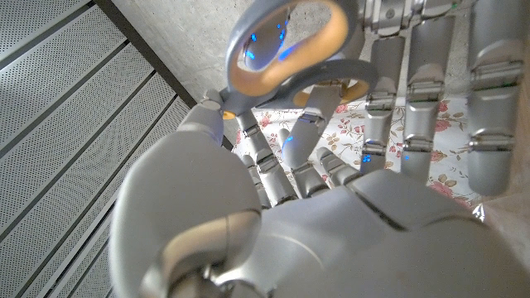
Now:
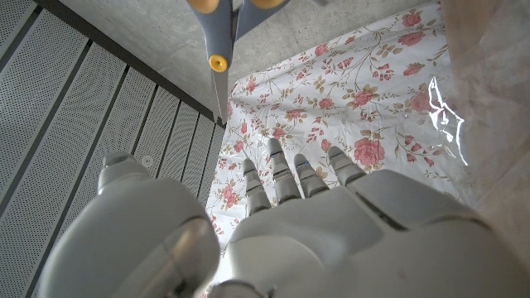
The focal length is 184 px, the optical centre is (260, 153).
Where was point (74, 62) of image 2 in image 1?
[106, 55]
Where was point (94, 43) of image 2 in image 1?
[130, 44]
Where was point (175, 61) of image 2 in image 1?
[200, 79]
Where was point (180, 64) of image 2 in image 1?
[204, 82]
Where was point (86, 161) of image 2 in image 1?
[82, 149]
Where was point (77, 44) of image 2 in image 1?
[114, 40]
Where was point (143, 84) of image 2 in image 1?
[164, 90]
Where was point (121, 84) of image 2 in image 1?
[142, 85]
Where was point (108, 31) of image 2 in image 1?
[147, 37]
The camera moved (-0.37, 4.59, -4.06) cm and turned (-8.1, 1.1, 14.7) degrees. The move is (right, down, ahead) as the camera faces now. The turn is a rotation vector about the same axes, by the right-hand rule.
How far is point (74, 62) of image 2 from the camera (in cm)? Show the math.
Same point in image 1: (106, 55)
Lens distortion: small, but non-square pixels can throw off triangulation
Estimated depth: about 104.1 cm
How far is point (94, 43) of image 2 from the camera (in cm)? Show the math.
Same point in image 1: (130, 44)
Lens distortion: small, but non-square pixels can throw off triangulation
Estimated depth: about 112.1 cm
